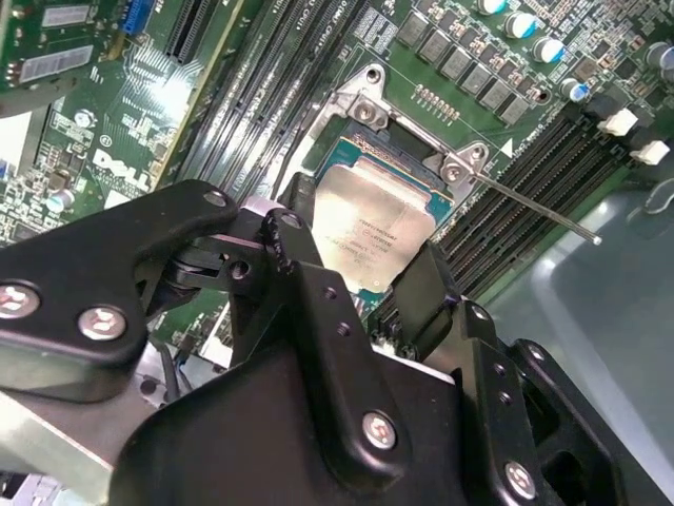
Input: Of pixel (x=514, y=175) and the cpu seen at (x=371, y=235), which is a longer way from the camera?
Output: pixel (x=514, y=175)
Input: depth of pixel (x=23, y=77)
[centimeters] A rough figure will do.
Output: 11
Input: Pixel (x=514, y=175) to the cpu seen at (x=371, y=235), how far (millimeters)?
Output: 82
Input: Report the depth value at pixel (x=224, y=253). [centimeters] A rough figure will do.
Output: 10
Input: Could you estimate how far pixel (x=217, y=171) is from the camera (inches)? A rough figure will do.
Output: 7
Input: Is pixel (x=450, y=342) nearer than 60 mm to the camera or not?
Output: no
